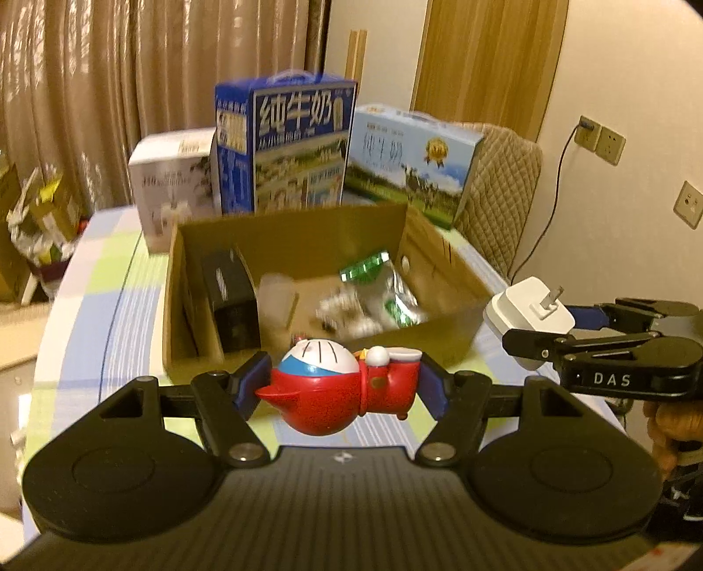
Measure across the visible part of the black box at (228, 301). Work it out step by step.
Actual size ≈ 4.4 cm
Edge pixels: (209, 306), (255, 295)
Size in pixels = √((255 - 209)² + (306 - 295)²) = 47 px
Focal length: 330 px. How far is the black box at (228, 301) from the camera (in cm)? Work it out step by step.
Depth = focal length · actual size / size in pixels = 330 · 4.4 / 47 = 30.9 cm
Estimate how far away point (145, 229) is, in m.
0.473
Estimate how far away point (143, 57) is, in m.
0.928
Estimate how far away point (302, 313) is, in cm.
45.6
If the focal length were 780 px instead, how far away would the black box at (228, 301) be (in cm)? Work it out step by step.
Depth = focal length · actual size / size in pixels = 780 · 4.4 / 47 = 73.0 cm
